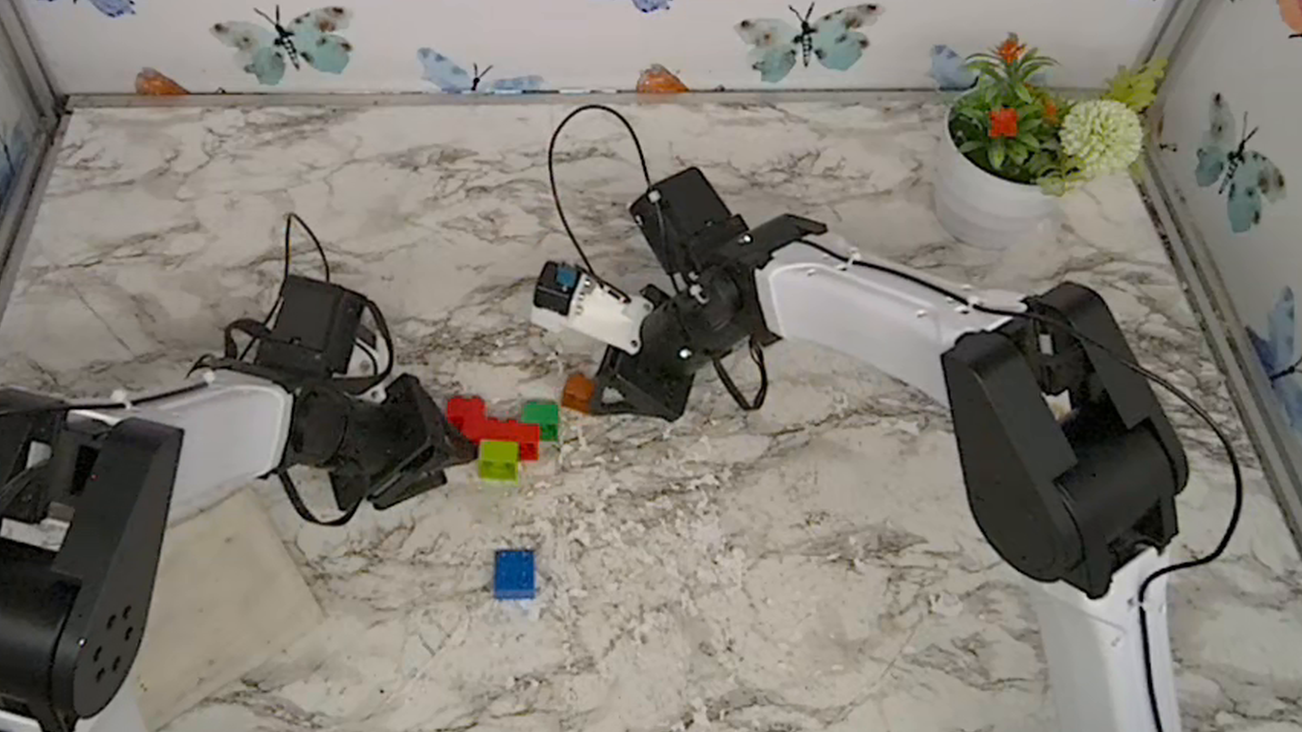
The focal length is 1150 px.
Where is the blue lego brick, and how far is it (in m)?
(517, 570), 0.891 m
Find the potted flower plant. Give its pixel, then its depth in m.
(1009, 152), 1.007 m
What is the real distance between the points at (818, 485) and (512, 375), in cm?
27.6
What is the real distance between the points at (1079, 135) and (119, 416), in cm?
81.2
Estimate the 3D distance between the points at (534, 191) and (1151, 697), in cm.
70.2
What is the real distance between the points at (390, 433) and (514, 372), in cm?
19.0
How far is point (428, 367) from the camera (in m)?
1.03
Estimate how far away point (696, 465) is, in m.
0.97
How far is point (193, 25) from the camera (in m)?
1.21
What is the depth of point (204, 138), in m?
1.21
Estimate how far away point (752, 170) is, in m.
1.18
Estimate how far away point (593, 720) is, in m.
0.84
